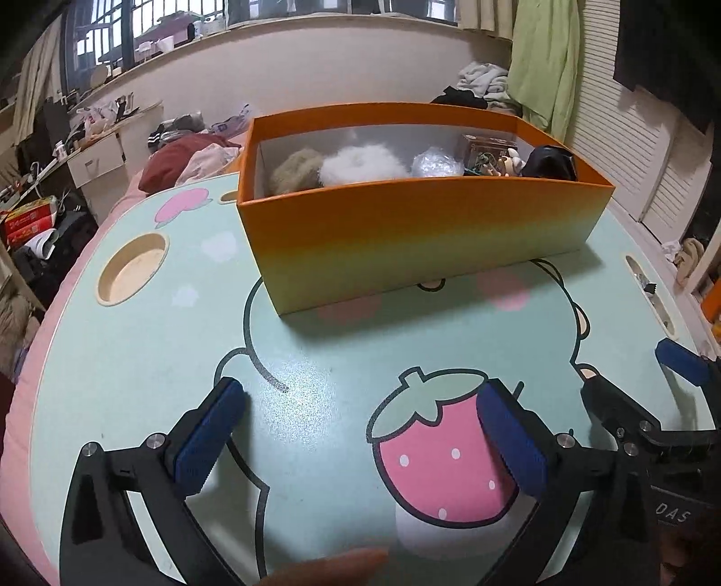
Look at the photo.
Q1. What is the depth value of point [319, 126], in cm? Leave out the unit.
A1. 16.0

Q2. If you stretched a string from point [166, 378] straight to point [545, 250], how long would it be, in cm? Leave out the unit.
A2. 23.8

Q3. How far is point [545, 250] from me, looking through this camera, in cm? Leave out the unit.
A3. 15.8

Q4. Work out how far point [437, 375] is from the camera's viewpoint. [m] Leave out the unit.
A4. 0.113

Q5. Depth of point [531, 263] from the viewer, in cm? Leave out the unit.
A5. 16.1

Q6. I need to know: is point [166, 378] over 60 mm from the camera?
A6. yes

